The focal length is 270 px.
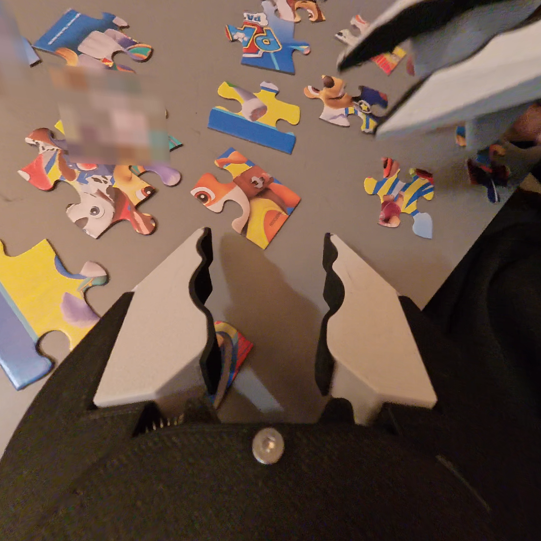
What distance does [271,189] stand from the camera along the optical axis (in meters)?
0.180

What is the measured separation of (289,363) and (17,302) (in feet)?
0.462

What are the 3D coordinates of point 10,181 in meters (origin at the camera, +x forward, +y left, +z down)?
(0.148, 0.142, -0.049)

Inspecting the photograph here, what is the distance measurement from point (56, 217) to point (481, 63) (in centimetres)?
20.9

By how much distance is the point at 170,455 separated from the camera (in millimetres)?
50

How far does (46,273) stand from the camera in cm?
14.0

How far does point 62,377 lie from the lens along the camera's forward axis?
0.067m

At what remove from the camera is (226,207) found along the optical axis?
17.1cm

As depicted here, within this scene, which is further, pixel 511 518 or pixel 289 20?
pixel 289 20

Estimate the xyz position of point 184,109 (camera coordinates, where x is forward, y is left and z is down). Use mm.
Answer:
(182, 58, -111)

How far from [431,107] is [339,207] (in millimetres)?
84

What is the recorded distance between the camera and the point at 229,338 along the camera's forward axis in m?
0.151

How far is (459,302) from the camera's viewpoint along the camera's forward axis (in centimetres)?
19.4

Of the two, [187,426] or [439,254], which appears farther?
[439,254]

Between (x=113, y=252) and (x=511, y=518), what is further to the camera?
(x=113, y=252)

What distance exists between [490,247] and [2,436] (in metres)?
0.314

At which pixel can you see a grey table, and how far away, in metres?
(180, 42), 0.196 metres

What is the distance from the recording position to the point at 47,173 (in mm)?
153
